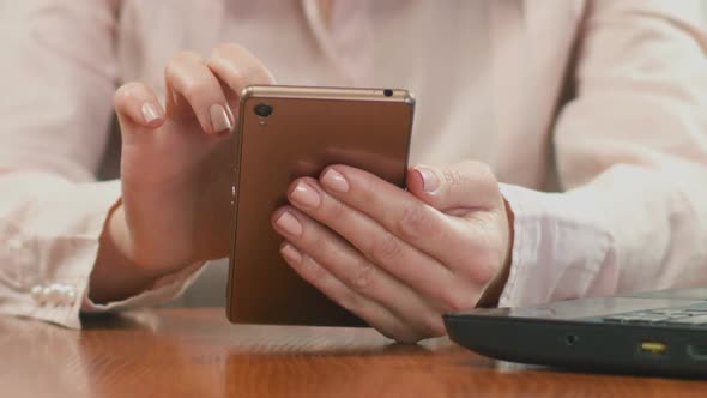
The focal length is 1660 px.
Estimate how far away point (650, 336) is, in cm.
61.0
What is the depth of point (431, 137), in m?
1.064
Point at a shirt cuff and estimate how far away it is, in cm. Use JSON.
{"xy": [151, 294], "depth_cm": 83.7}
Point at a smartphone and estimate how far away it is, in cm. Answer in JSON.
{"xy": [289, 157], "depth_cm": 68.0}
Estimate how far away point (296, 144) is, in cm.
67.6
